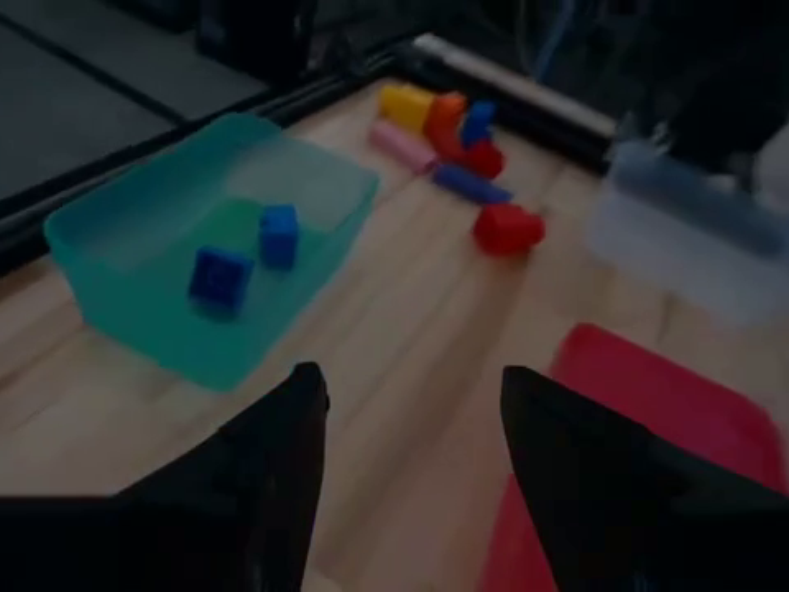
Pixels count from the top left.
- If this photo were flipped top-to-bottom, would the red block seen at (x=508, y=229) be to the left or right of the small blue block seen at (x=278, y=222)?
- Right.
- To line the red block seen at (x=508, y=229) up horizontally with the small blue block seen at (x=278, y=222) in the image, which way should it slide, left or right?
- Left.
